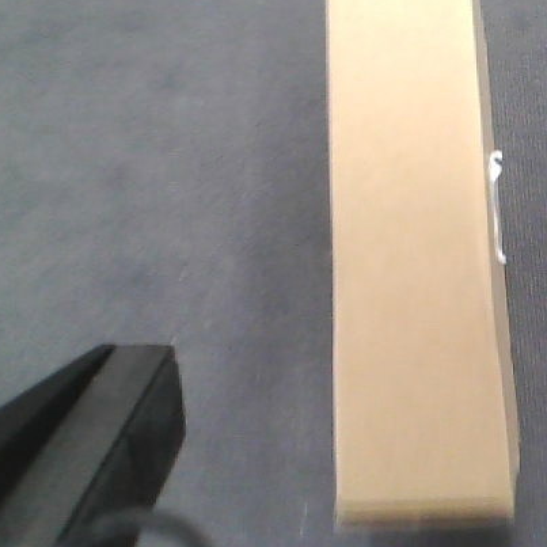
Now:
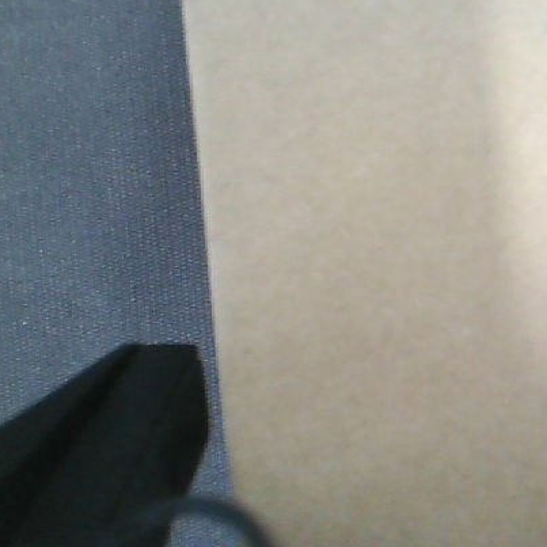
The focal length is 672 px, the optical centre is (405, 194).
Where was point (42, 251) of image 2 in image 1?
[199, 232]
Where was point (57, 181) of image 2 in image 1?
[213, 188]
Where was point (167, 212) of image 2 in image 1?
[279, 209]
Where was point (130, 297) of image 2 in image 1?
[250, 262]
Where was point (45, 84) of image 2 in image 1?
[213, 131]
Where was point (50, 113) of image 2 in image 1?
[214, 148]
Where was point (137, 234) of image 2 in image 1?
[259, 222]
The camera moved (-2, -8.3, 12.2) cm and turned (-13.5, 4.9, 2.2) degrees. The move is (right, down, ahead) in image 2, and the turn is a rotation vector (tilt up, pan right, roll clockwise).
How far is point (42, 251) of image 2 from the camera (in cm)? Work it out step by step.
Same point in image 1: (199, 232)
Lens distortion: small
Without the rotation = (199, 232) rotated by (13.5, -4.9, -2.2) degrees = (129, 80)
Shift in y = 80 − 251 = -171 px
Pixels from centre = 80 − 194 = -114 px
Depth = (focal length × move down − pixels from centre × move ahead) ÷ shift = (672 × (-8.3) − (-114) × 12.2) ÷ (-171) = (-5577.6 − (-1390.8)) ÷ (-171) = -4186.8 ÷ (-171) = 24.5 cm
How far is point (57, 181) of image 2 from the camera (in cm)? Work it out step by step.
Same point in image 1: (213, 188)
Lens distortion: small
Without the rotation = (213, 188) rotated by (13.5, -4.9, -2.2) degrees = (139, 33)
Shift in y = 33 − 181 = -148 px
Pixels from centre = 33 − 194 = -161 px
Depth = (focal length × move down − pixels from centre × move ahead) ÷ shift = (672 × (-8.3) − (-161) × 12.2) ÷ (-148) = (-5577.6 − (-1964.2)) ÷ (-148) = -3613.4 ÷ (-148) = 24.4 cm
